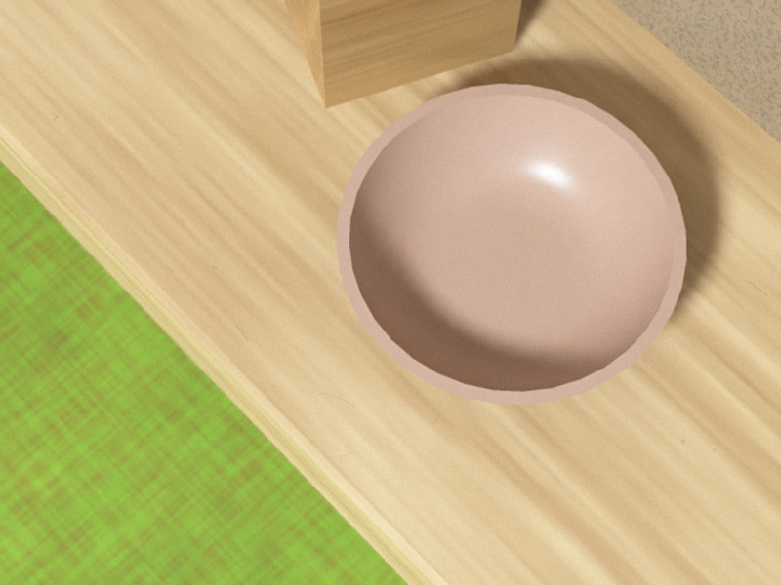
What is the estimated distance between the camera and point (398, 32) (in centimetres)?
40.2

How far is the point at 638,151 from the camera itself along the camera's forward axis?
1.295 ft

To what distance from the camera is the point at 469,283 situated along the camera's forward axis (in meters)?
0.40

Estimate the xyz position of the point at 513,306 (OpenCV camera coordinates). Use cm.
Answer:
(3.0, 0.3, 40.1)

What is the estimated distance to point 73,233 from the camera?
438 millimetres

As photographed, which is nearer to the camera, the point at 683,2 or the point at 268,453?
the point at 683,2

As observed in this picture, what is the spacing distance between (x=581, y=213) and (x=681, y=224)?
3.0 centimetres

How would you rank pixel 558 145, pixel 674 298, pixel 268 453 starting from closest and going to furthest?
pixel 674 298 → pixel 558 145 → pixel 268 453

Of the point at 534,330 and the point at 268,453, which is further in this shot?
the point at 268,453

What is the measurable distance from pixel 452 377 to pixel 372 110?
8.2cm

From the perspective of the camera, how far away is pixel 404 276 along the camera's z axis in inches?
15.81

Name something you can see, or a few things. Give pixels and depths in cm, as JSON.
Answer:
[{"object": "bowl", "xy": [511, 244], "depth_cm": 40.7}]

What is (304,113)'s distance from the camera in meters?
0.42

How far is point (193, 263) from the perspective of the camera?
1.340ft

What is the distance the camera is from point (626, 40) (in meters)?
0.43

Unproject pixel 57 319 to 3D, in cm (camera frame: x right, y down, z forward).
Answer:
(-21.9, 1.8, 110.3)

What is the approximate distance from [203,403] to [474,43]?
2.263 ft

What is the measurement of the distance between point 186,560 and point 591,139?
27.36 inches
